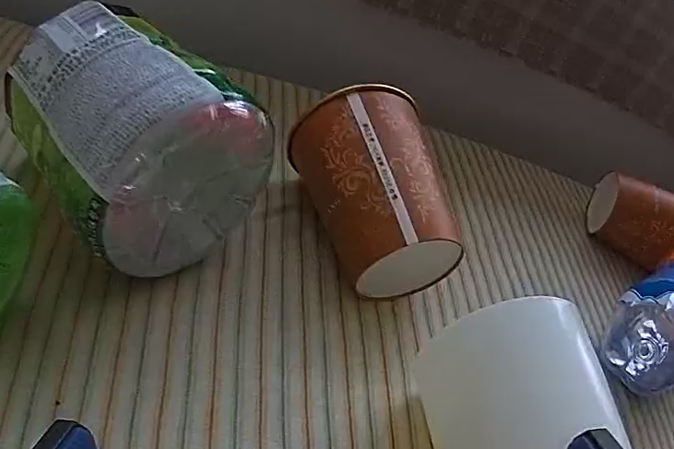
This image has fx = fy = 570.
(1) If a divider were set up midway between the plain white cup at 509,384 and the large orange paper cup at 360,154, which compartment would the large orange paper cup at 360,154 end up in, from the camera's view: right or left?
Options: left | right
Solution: left
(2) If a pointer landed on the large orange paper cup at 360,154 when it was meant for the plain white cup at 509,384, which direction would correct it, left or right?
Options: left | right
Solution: right
